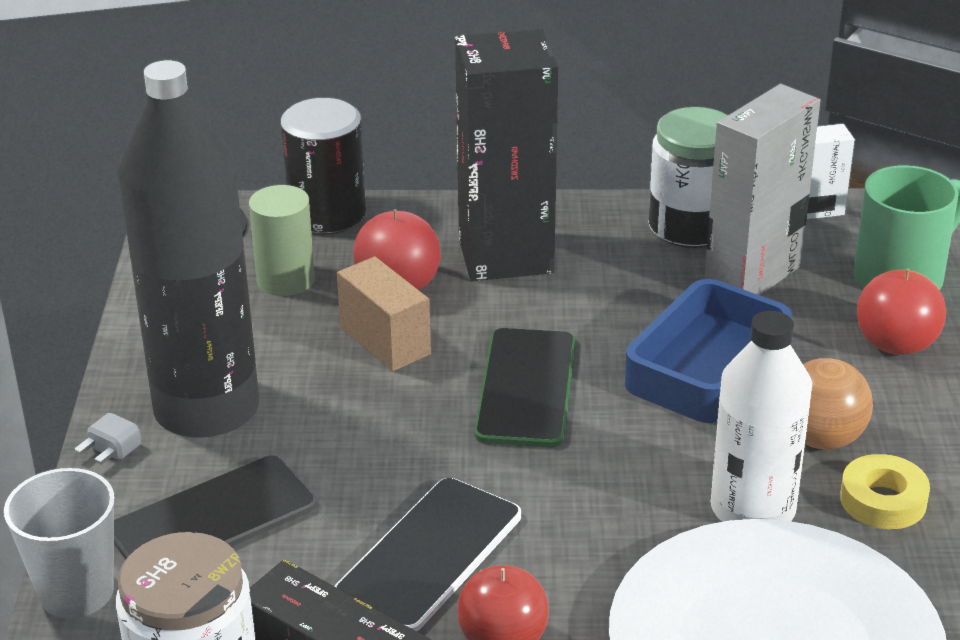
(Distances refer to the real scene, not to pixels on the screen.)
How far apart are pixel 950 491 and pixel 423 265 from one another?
1.604 feet

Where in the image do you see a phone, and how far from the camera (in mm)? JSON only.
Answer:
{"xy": [222, 507], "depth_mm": 1381}

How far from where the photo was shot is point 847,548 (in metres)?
1.328

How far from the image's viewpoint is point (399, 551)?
133.9 centimetres

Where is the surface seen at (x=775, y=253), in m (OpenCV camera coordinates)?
(0.263, -0.059, 1.604)

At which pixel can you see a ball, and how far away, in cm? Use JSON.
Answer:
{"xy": [836, 404], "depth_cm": 139.6}

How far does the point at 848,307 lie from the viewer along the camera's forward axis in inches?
63.01

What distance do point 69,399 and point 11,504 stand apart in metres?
1.780

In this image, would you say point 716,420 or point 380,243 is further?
point 380,243

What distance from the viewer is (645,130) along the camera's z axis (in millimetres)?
3725

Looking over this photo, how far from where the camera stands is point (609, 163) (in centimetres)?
361.9

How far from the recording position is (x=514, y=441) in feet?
4.746

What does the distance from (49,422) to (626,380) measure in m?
1.687

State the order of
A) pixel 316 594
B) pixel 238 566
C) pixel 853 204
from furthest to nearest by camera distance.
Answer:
pixel 853 204, pixel 316 594, pixel 238 566

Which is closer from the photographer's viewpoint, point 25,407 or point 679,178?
point 679,178

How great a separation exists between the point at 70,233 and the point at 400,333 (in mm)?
2050

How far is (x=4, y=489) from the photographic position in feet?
6.153

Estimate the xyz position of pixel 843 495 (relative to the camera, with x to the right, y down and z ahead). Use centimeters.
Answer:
(27.9, 13.5, 138.4)

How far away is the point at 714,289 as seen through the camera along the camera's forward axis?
1.573 meters
